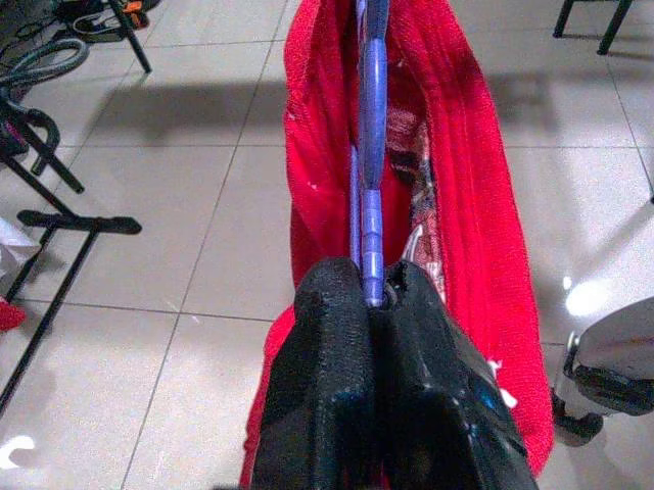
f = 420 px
distance from camera to point <81, 62>? Answer in millimetres. 1533 mm.
Point <338, 266> or point <579, 279>, which one's closer? Point <338, 266>.
How far away from the viewer does point <594, 200> sit? Answer in millimetres. 972 mm.
What's the distance from my viewpoint to point <132, 356>? Answer in millimetres. 925 mm.
Give me the range from the camera to point <531, 320>. Answer in millimetres. 122 mm.
Tell me the distance from the viewpoint to point <11, 397>. Answer in millimetres. 916 mm.
